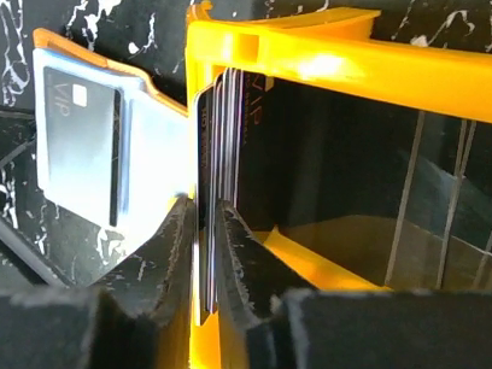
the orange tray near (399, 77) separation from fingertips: 75 mm
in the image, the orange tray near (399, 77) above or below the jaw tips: above
